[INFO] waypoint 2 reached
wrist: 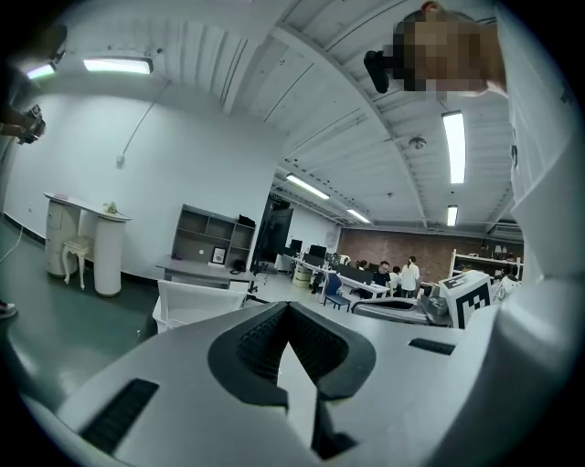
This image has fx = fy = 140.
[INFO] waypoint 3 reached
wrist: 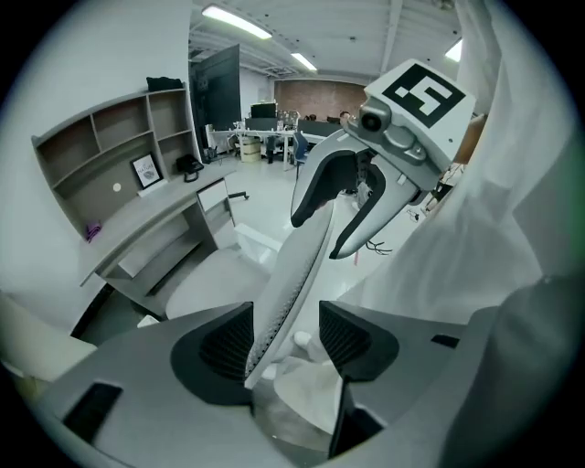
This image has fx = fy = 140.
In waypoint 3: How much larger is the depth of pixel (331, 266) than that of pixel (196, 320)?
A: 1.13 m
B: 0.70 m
A
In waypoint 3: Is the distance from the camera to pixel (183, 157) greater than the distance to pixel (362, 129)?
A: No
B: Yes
B
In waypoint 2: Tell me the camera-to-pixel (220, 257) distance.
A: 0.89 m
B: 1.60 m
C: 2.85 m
B
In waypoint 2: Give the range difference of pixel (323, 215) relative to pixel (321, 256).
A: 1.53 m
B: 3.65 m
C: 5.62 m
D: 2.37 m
A
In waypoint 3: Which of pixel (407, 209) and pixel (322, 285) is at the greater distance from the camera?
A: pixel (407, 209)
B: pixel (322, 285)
A
